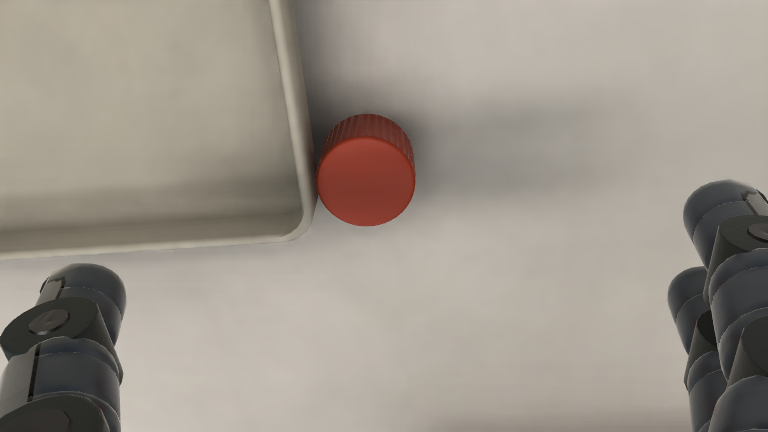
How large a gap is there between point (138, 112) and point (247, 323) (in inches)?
3.30

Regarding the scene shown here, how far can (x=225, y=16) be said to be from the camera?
0.152 metres

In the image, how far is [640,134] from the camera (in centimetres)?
17.3

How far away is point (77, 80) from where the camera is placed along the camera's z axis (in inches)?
6.30

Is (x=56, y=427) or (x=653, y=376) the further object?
(x=653, y=376)

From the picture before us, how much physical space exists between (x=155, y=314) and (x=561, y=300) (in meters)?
0.145

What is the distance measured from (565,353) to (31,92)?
7.66 inches

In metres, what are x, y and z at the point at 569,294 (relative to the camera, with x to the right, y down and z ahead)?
(0.065, 0.027, 0.201)

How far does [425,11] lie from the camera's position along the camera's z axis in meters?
0.156

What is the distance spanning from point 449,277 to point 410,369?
44mm

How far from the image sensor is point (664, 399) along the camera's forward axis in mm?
225

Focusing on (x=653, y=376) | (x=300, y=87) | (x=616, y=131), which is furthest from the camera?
(x=653, y=376)

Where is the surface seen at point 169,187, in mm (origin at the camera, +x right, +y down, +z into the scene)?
(-66, -9, 176)

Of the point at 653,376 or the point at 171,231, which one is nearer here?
the point at 171,231

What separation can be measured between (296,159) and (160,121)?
4.5cm

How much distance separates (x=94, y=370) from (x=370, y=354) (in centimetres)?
13.4

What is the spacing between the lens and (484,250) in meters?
0.193

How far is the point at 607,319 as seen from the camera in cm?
20.6

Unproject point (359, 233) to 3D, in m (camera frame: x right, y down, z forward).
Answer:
(-0.008, 0.006, 0.190)

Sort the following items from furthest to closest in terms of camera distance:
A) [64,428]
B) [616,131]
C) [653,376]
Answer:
[653,376] → [616,131] → [64,428]

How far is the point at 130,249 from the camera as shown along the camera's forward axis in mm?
165

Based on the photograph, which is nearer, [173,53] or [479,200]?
[173,53]

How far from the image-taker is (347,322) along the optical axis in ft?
0.681
